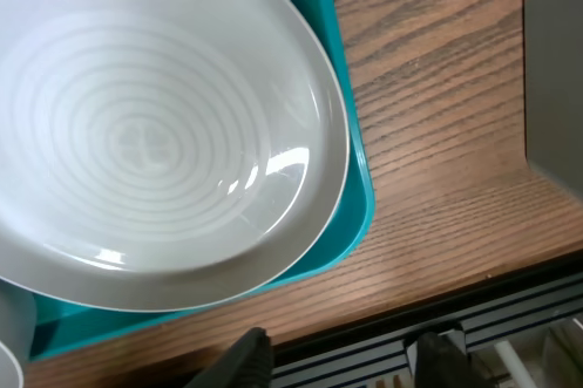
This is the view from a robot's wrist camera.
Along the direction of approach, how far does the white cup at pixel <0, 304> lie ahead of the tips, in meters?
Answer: 0.070 m
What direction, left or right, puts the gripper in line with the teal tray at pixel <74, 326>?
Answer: left
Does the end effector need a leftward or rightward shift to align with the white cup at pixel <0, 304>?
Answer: left
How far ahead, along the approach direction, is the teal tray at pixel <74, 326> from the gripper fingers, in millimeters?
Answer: 101 mm
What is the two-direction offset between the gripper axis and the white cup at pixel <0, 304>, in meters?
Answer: 0.162 m to the left, 0.045 m down
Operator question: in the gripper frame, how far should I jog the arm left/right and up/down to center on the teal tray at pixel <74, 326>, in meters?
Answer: 0.161 m to the left, 0.089 m down
